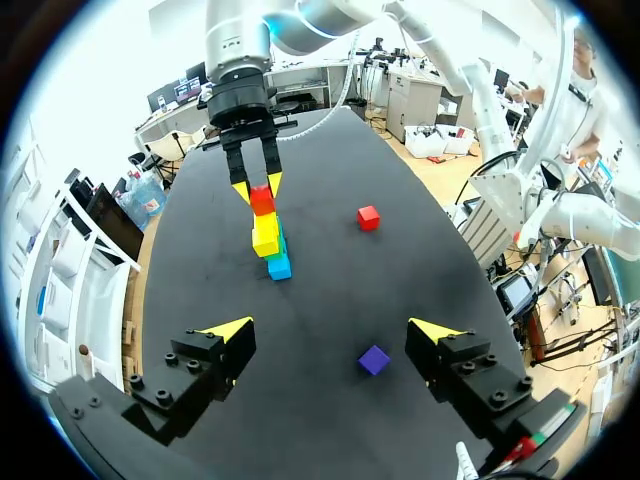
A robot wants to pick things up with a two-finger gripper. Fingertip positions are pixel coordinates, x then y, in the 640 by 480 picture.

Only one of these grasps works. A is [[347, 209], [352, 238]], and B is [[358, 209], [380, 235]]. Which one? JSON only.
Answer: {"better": "B", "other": "misses"}

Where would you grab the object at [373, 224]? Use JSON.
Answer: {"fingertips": [[351, 218], [385, 225]]}

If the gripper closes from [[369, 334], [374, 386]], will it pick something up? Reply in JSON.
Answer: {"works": true}

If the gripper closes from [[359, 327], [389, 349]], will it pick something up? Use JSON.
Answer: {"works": false, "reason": "slips"}

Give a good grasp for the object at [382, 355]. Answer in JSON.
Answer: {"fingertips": [[358, 374], [385, 347]]}

